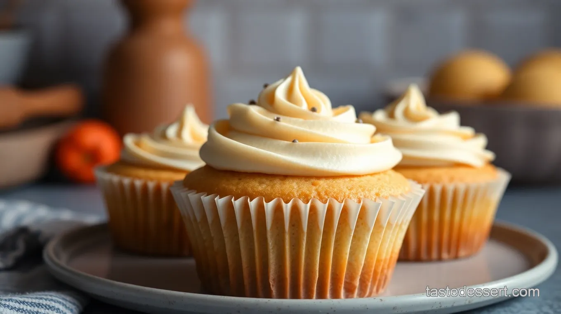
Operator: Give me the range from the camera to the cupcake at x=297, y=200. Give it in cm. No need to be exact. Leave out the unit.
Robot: 29
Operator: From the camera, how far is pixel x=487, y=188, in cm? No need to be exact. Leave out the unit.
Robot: 36
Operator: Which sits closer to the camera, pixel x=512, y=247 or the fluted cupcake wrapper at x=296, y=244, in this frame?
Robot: fluted cupcake wrapper at x=296, y=244
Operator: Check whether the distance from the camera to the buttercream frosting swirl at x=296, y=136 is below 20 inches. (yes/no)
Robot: yes
